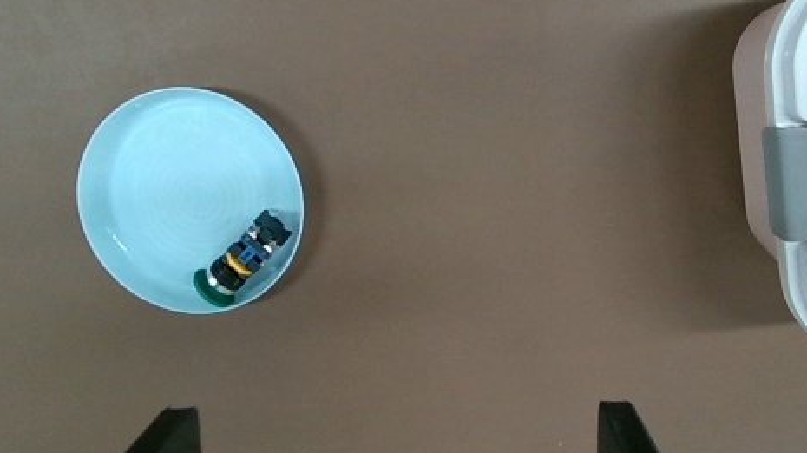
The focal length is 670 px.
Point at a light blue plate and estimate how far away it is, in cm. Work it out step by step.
Position in the image: (184, 164)
Edges: (107, 118), (273, 283)
Size in the image = sqrt((273 - 107)^2 + (283 - 118)^2) = 234 px
Actual size: about 18.4 cm
Distance from the camera = focal length * actual size / size in the image = 670 * 18.4 / 234 = 52.7 cm
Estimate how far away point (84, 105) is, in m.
0.54
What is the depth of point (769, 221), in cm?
37.5
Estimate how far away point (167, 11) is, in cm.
52.4
